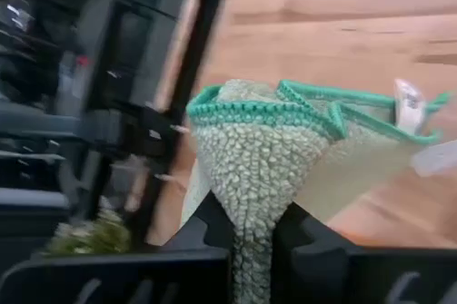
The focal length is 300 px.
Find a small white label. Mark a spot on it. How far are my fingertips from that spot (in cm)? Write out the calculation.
Where the fingertips would meet: at (242, 192), depth ≈ 10.9 cm
Small white label: at (445, 155), depth ≈ 23.7 cm
Forward = object depth − fingertip depth = 23.7 − 10.9 = 12.8 cm
Right of the fingertips ≈ 17.8 cm
Down from the fingertips ≈ -0.7 cm
Straight-line distance = √(forward² + right² + down²) = √(12.8² + 17.8² + (-0.7)²) = 21.9 cm
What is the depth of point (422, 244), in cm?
23.8
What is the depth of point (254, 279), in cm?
7.5
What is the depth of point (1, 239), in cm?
254.0
